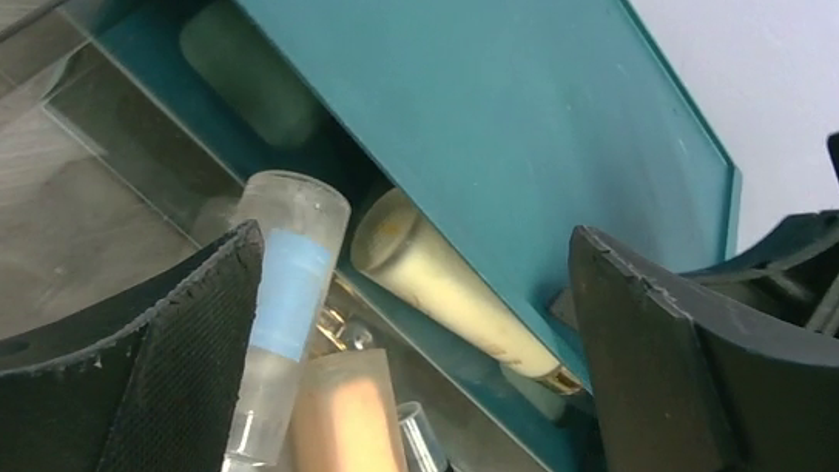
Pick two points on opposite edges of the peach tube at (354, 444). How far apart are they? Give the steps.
Physical size ≈ 3.9 cm
Opposite edges: (291, 456), (399, 437)
Size in the image = √((399 − 291)² + (456 − 437)²) = 110 px
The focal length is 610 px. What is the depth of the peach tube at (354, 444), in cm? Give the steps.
Distance from the camera = focal length × physical size / size in the image = 610 × 3.9 / 110 = 21.6 cm
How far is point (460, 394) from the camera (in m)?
0.314
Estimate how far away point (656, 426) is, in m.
0.098
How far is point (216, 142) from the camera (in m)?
0.243
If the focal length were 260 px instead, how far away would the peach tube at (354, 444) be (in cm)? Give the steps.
Distance from the camera = focal length × physical size / size in the image = 260 × 3.9 / 110 = 9.2 cm
